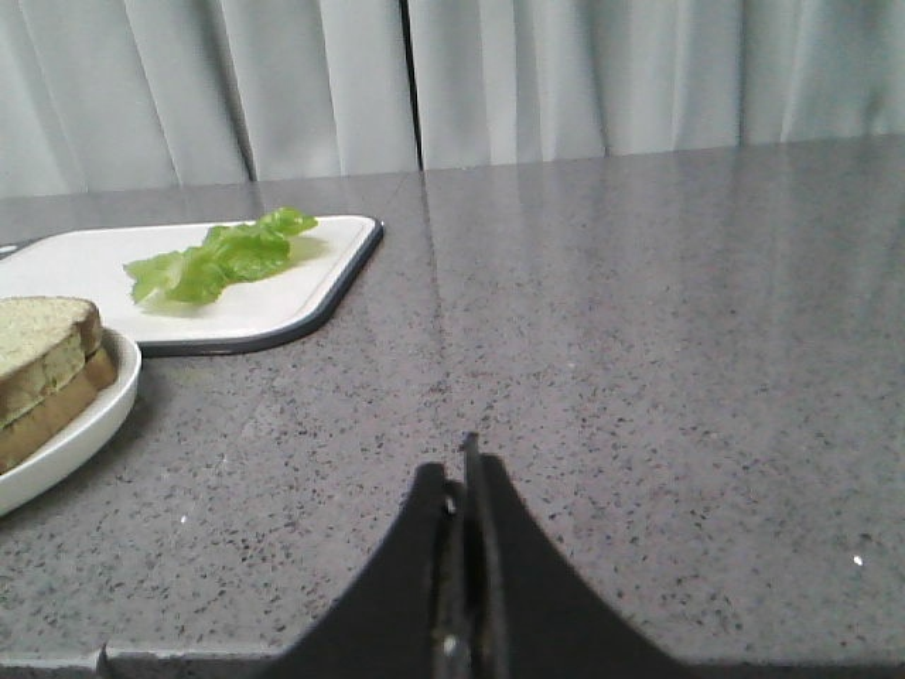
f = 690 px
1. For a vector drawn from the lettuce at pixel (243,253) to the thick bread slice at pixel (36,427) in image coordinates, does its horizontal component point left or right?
Left.
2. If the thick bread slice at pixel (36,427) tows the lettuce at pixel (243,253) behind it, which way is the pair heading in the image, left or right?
Left.
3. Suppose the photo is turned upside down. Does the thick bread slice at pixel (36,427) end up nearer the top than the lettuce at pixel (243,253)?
Yes.
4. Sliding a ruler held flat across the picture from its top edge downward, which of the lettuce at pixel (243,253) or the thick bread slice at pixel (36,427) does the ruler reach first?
The lettuce.
